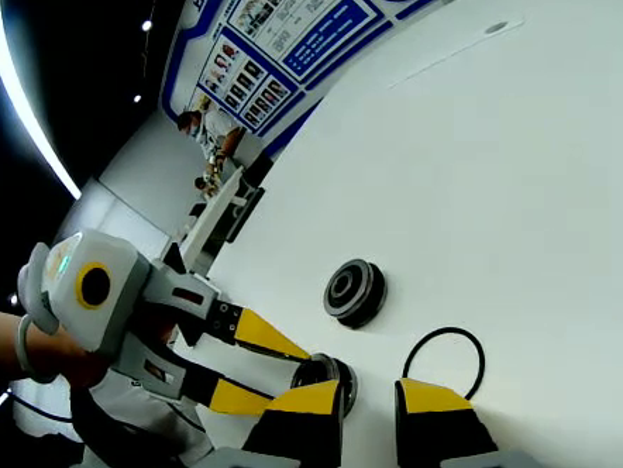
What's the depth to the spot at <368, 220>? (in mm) The camera is 252 mm from the spot at <368, 220>.
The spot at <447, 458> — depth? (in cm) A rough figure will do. It's about 5 cm away.
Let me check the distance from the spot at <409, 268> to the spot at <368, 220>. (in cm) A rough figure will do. Straight line: 8 cm.
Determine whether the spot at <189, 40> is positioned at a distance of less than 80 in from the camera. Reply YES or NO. NO
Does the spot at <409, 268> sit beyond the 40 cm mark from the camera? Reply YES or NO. NO
